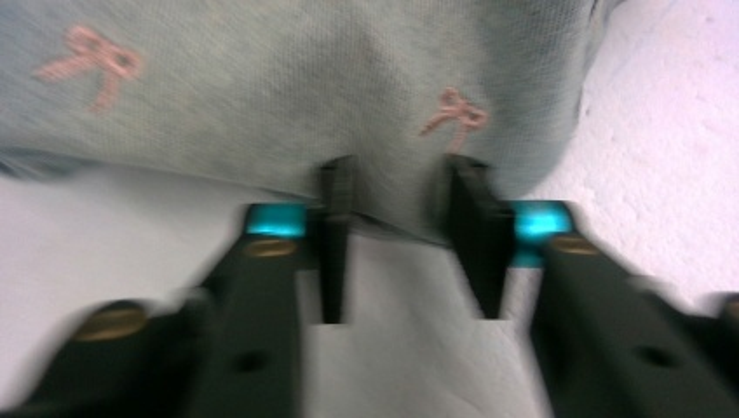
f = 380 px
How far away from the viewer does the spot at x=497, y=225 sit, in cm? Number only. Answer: 7.7
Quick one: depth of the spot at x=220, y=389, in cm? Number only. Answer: 4.6
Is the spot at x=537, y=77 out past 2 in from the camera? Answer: yes
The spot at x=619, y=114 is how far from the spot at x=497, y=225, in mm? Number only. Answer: 88
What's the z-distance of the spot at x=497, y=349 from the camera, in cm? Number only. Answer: 10.2
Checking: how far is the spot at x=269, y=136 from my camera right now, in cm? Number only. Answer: 10.3
